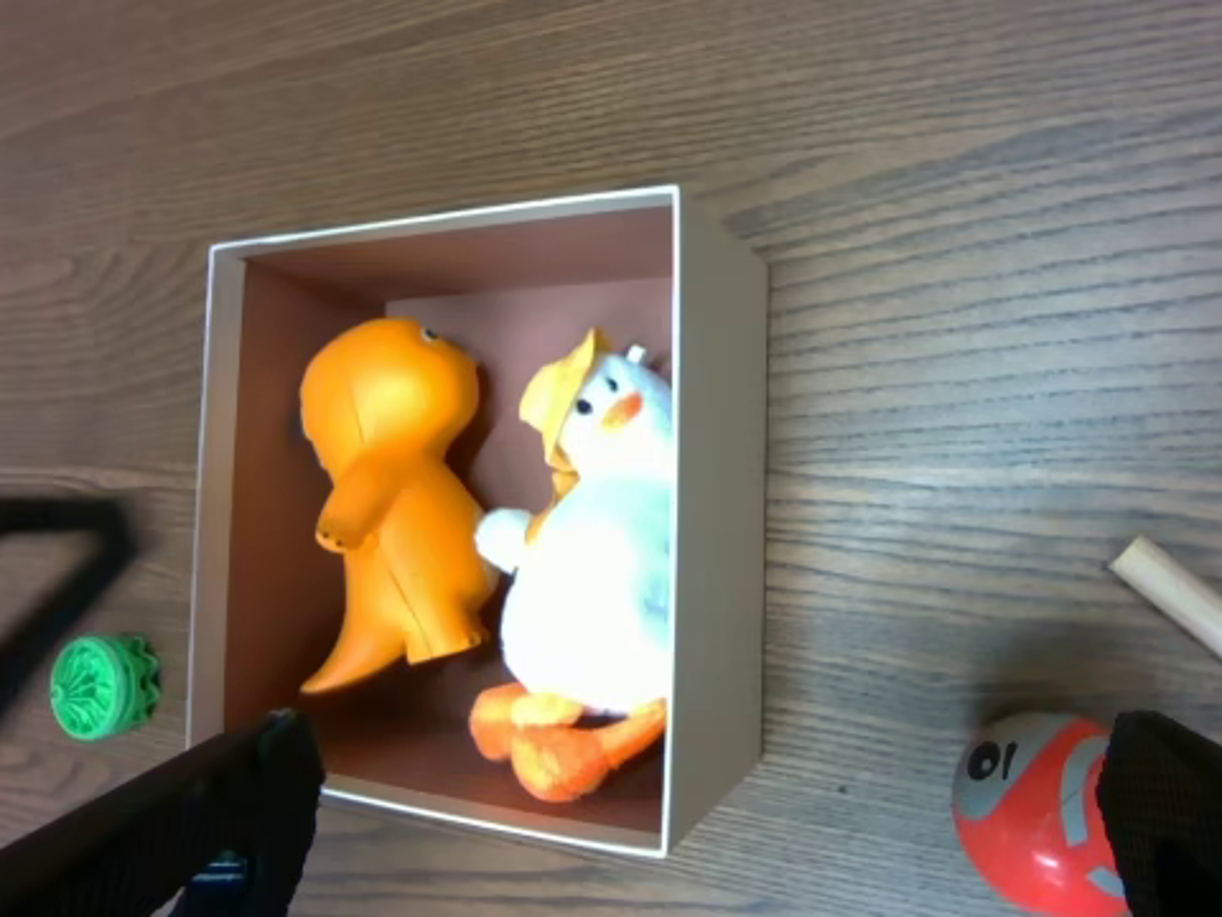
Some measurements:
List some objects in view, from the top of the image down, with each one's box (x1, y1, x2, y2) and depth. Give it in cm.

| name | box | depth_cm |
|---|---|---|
| cardboard box | [188, 186, 766, 856] | 35.2 |
| orange dinosaur toy | [300, 318, 496, 693] | 31.3 |
| white duck plush toy | [471, 329, 677, 802] | 26.1 |
| red toy ball | [952, 713, 1128, 917] | 22.5 |

